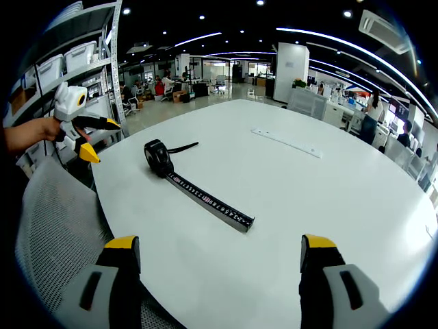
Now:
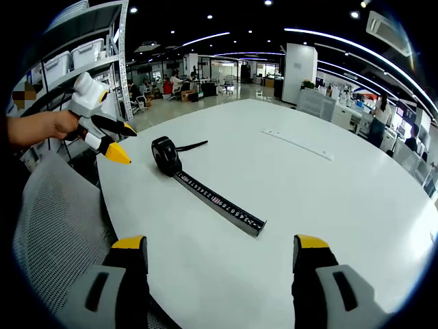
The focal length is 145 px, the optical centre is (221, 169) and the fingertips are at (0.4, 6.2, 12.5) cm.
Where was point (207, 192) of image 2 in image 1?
[198, 192]
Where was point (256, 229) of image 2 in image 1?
[245, 225]
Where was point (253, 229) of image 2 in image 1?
[242, 225]
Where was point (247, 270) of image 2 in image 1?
[239, 265]
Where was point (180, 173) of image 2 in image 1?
[172, 175]
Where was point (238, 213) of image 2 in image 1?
[228, 211]
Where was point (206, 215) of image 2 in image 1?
[198, 214]
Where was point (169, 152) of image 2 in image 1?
[161, 154]
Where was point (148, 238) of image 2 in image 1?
[140, 238]
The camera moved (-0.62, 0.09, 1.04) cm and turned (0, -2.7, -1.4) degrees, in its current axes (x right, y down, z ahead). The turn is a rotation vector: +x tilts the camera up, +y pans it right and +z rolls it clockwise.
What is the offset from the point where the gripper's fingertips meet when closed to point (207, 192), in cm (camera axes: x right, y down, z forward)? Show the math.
In image 1: (198, 192)
Lens distortion: small
With the camera's turn undone = (198, 192) rotated by (0, 2.7, 1.4) degrees = (204, 191)
Disparity in x = 204 - 207 = -3 px, too small to triangulate
Estimated depth ≈ 29.0 cm
Right of the camera ≈ -3.0 cm
Down from the camera ≈ 4.8 cm
From the fingertips = (right, down, depth) - fingertips = (-3.0, 4.8, 29.0) - (0.4, 6.2, 12.5) = (-3.4, -1.4, 16.5) cm
Between the fingers? no
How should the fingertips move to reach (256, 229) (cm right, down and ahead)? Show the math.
In image 1: (245, 225)
Lens distortion: small
With the camera's turn undone = (245, 225) rotated by (0, 2.7, 1.4) degrees = (251, 226)
Disparity in x = 251 - 256 = -5 px, too small to triangulate
Estimated depth ≈ 21.7 cm
Right of the camera ≈ 5.7 cm
Down from the camera ≈ 9.7 cm
From the fingertips = (right, down, depth) - fingertips = (5.7, 9.7, 21.7) - (0.4, 6.2, 12.5) = (5.3, 3.5, 9.2) cm
Between the fingers? no
